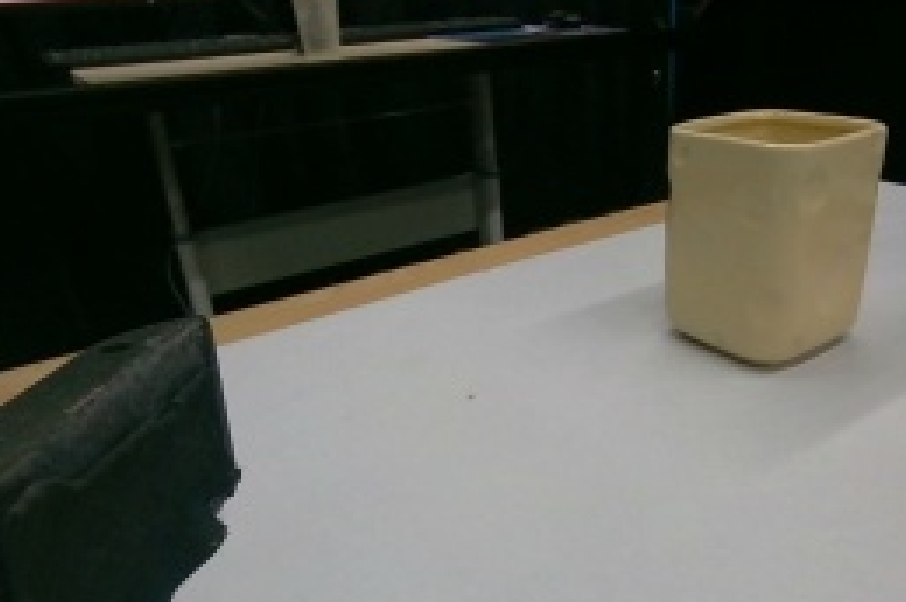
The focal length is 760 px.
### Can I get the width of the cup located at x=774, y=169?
Looks like 0.10 m.

